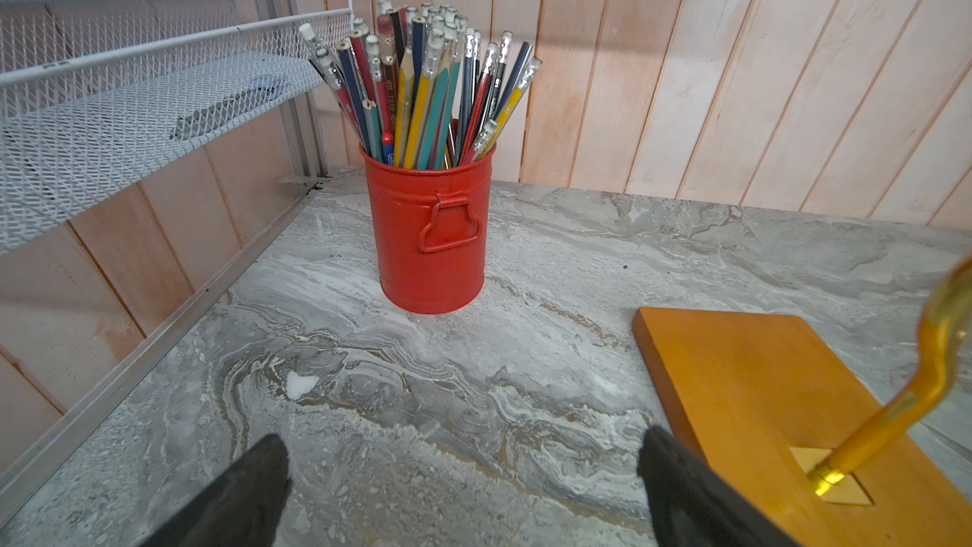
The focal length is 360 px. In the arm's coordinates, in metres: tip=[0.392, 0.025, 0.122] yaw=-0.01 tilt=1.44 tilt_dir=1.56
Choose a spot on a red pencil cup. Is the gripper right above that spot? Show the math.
Red pencil cup: pixel (428, 206)
Where the gripper would land: below the image
Error right in the image ~ -0.019 m
Error up in the image ~ 0.154 m
Image right, in the arm's axes = (cos(yaw), sin(yaw)) = (cos(-0.01), sin(-0.01)) = (1.000, -0.010)
Image up, in the arm's axes = (-sin(yaw), cos(yaw)) = (0.010, 1.000)
Move = error right * image right + error up * image up = -0.019 * (1.000, -0.010) + 0.154 * (0.010, 1.000) = (-0.017, 0.154) m
New position = tip + move = (0.392, 0.025) + (-0.017, 0.154) = (0.375, 0.179) m
Distance to move = sqrt((-0.017)**2 + 0.154**2) = 0.155 m
Lined up (within 0.02 m)? 0.155 >= 0.02, so no
